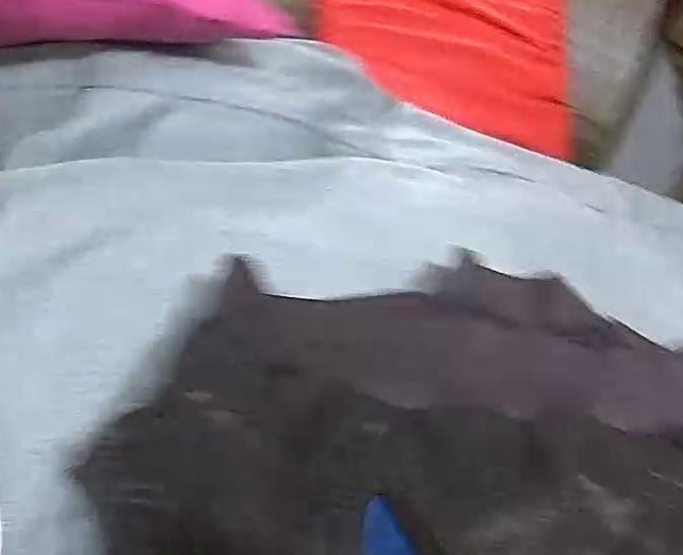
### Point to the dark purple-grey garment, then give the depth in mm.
(483, 409), 279 millimetres

